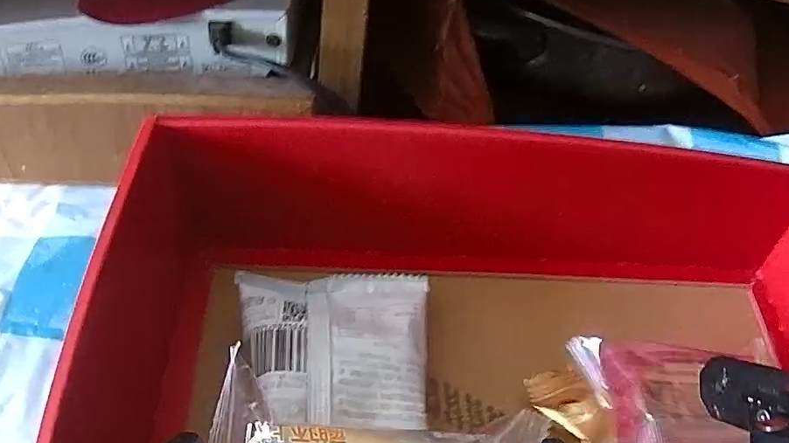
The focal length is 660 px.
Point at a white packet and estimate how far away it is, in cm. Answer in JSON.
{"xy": [334, 349], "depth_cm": 21.6}
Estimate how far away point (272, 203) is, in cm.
24.8
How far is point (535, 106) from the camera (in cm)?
37.9
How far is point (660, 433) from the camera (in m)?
0.189
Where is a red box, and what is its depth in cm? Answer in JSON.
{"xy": [339, 196], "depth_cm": 24.5}
